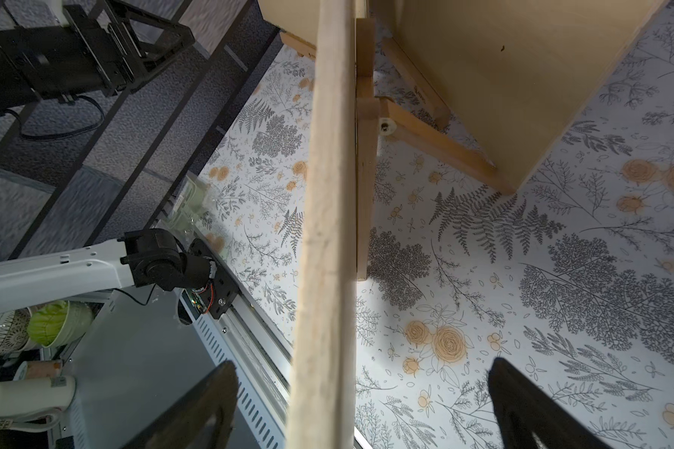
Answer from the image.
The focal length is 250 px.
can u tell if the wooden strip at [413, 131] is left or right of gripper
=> right
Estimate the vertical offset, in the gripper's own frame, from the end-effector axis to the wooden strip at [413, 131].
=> up: 0.060 m
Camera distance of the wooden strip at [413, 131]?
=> 0.223 m
